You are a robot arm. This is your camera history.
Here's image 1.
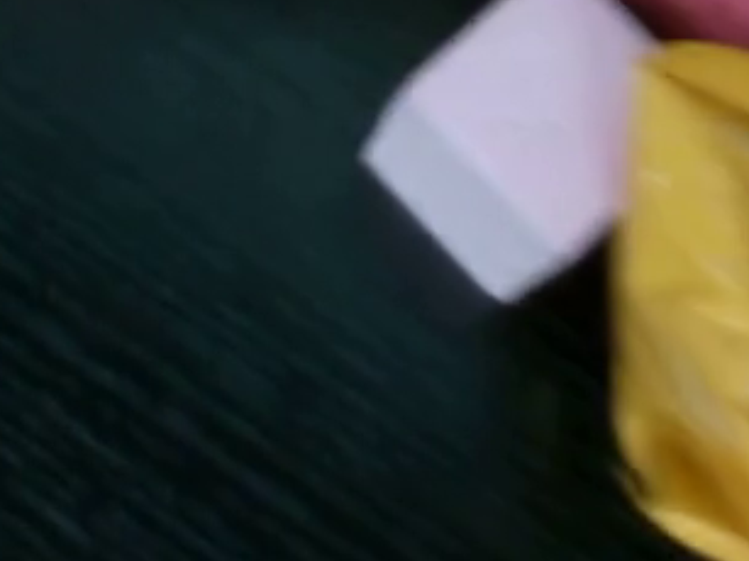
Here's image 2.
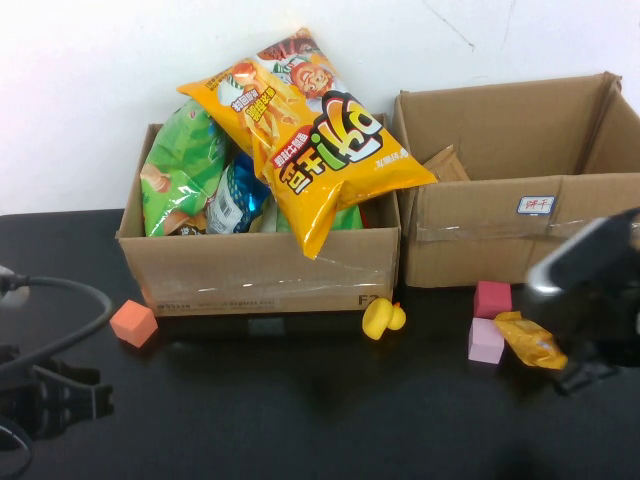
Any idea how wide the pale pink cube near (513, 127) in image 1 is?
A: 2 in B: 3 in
A

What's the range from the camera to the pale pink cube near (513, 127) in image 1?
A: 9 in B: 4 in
A

